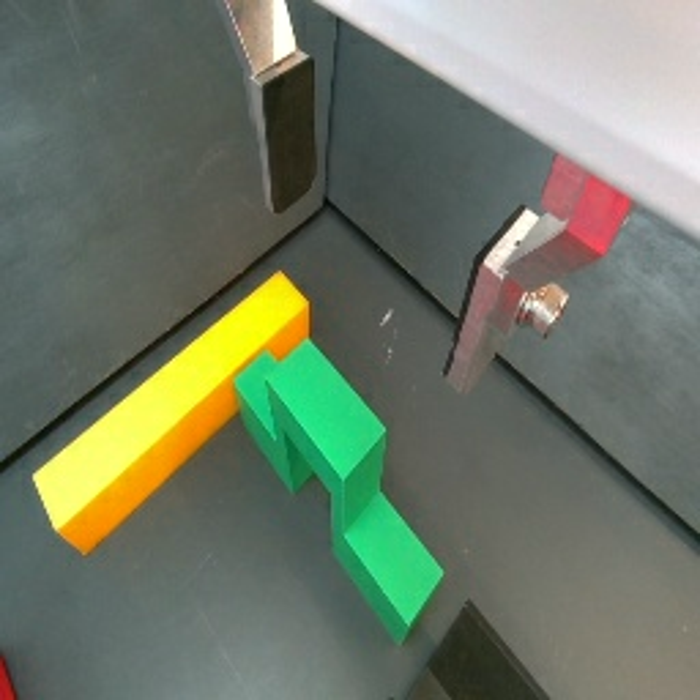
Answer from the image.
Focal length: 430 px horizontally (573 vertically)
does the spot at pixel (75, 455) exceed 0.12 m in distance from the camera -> yes
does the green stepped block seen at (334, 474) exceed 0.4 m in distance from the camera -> no
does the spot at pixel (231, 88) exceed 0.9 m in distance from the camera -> no
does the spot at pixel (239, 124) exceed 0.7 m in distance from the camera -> no
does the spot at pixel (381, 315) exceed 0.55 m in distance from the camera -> no
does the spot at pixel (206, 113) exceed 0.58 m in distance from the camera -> no
